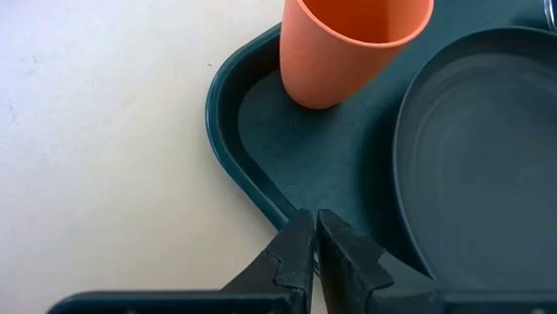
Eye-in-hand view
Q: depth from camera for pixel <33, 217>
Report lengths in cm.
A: 21.9 cm
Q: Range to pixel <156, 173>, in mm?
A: 242 mm
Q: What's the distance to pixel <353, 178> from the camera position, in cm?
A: 25.1 cm
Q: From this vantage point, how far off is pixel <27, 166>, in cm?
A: 22.8 cm
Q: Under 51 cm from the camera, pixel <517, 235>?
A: yes
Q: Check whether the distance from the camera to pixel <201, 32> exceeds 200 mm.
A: yes
